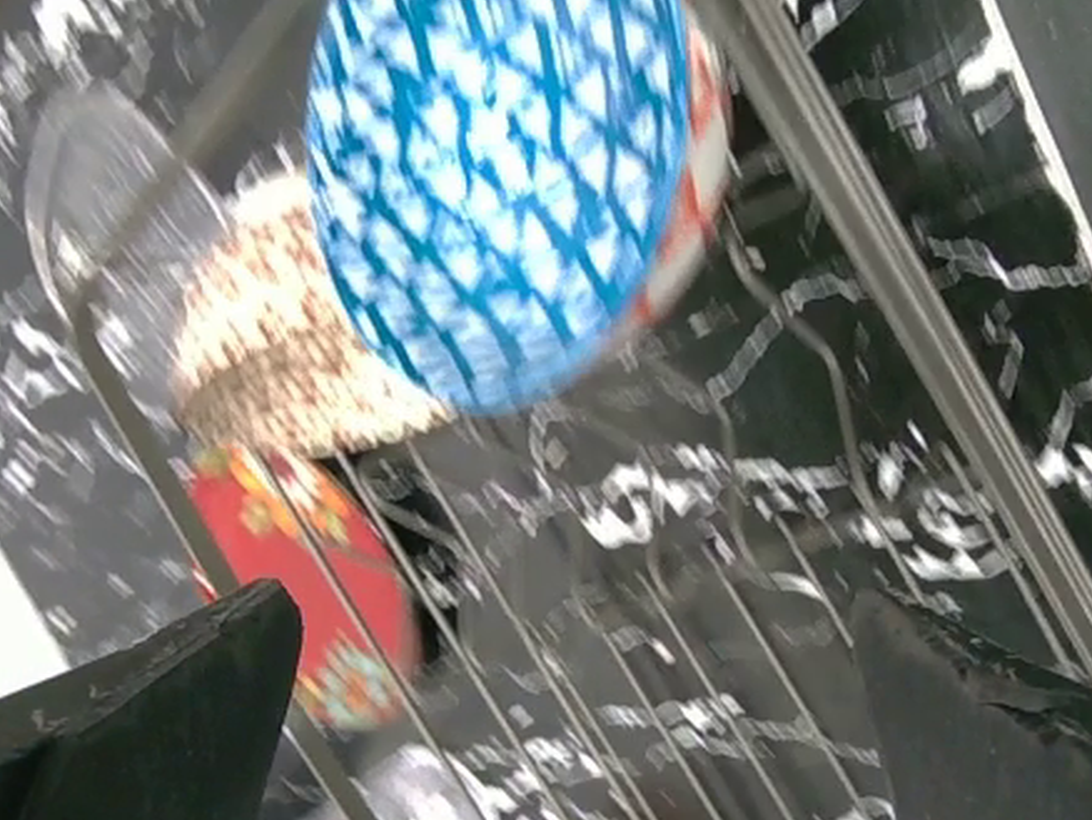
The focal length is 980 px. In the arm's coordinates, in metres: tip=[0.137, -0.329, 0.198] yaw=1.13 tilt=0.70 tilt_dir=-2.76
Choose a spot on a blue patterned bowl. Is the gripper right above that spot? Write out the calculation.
Blue patterned bowl: at (499, 88)
Going straight down, the gripper lands at: (904, 334)
Offset right in the picture ~ -0.089 m
Offset up in the picture ~ 0.070 m
Picture right, in the arm's axes = (cos(yaw), sin(yaw)) = (cos(1.13), sin(1.13)) = (0.427, 0.904)
Picture up, in the arm's axes = (-sin(yaw), cos(yaw)) = (-0.904, 0.427)
Move = offset right * picture right + offset up * picture up = -0.089 * (0.427, 0.904) + 0.070 * (-0.904, 0.427) = (-0.101, -0.051) m
Target = tip + move = (0.137, -0.329) + (-0.101, -0.051) = (0.036, -0.380) m
Length of the move = sqrt((-0.101)**2 + (-0.051)**2) = 0.113 m
Lined up (within 0.02 m)? 0.113 >= 0.02, so no
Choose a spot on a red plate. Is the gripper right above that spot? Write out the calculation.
Red plate: at (345, 681)
Going straight down, the gripper lands at: (904, 334)
Offset right in the picture ~ -0.252 m
Offset up in the picture ~ -0.220 m
Picture right, in the arm's axes = (cos(yaw), sin(yaw)) = (cos(1.13), sin(1.13)) = (0.427, 0.904)
Picture up, in the arm's axes = (-sin(yaw), cos(yaw)) = (-0.904, 0.427)
Move = offset right * picture right + offset up * picture up = -0.252 * (0.427, 0.904) + (-0.220) * (-0.904, 0.427) = (0.091, -0.322) m
Target = tip + move = (0.137, -0.329) + (0.091, -0.322) = (0.228, -0.651) m
Length of the move = sqrt(0.091**2 + (-0.322)**2) = 0.335 m
Lined up (within 0.02 m)? 0.335 >= 0.02, so no
